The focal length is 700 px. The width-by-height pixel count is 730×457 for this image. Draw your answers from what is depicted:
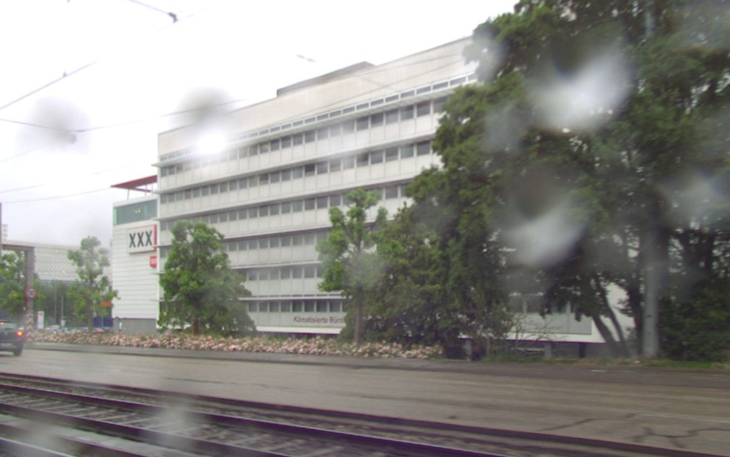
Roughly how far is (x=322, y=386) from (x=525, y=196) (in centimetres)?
911

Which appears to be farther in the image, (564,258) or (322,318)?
(322,318)

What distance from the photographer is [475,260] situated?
23482 mm

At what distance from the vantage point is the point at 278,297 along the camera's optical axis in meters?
74.1

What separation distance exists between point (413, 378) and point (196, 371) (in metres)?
6.67

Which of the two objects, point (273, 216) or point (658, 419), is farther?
point (273, 216)

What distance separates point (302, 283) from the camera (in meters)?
71.8

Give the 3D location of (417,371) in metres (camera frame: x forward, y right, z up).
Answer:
(20.86, 1.57, -4.16)

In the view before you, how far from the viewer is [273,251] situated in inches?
2959

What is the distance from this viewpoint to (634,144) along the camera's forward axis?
2002cm

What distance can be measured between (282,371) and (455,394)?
7.99 meters

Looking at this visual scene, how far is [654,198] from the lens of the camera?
63.7ft

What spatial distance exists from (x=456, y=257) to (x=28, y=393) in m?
14.9

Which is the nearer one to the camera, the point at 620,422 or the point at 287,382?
the point at 620,422

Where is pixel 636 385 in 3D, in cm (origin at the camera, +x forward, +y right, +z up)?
(1621, 629, -355)

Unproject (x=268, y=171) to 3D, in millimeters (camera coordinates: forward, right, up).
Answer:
(76097, -10441, 5922)

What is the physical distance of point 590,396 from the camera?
43.6 ft

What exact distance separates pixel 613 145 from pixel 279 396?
12146 mm

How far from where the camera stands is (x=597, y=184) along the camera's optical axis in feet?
68.8

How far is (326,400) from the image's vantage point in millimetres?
12322

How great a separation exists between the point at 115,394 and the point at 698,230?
16189 millimetres

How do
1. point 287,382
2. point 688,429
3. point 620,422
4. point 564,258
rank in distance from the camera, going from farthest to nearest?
1. point 564,258
2. point 287,382
3. point 620,422
4. point 688,429

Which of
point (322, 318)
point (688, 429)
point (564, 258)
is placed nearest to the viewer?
point (688, 429)
